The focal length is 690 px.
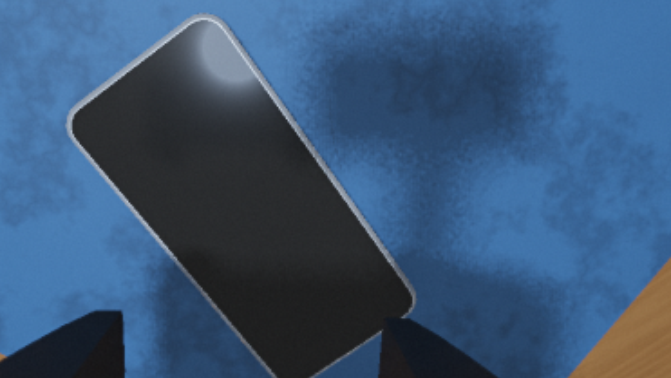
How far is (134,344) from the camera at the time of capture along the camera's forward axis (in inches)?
10.70

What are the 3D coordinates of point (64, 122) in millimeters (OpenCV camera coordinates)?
(-98, -24, 245)

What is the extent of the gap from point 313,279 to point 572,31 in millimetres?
133

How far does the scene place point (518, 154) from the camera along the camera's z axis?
10.78 inches

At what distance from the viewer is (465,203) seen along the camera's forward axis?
27.6cm

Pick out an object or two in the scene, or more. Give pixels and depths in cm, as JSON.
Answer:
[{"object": "phone", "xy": [241, 201], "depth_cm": 25.4}]

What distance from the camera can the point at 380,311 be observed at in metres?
0.27

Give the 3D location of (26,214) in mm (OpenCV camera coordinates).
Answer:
(-116, 10, 251)

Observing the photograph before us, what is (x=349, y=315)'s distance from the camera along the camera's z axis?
0.27 metres

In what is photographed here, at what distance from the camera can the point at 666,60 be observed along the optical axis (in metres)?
0.27

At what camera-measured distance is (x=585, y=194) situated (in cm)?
28.2

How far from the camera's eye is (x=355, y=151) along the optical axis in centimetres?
26.4
